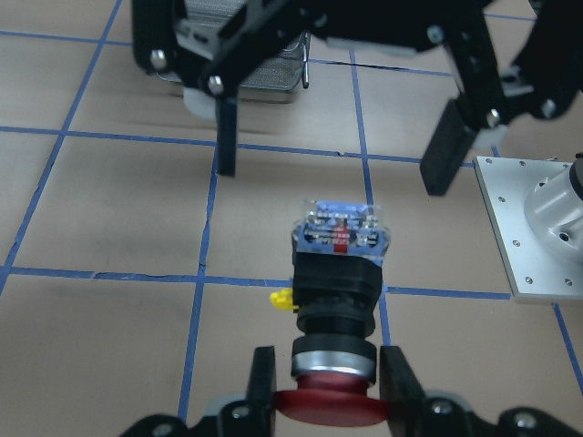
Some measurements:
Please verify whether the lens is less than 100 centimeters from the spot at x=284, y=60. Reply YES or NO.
YES
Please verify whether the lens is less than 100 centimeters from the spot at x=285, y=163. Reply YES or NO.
YES
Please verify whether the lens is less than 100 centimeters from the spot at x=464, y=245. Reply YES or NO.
YES
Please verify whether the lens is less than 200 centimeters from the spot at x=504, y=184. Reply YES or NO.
YES
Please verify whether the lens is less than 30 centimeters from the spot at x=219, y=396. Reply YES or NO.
NO
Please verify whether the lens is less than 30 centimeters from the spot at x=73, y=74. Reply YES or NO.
NO
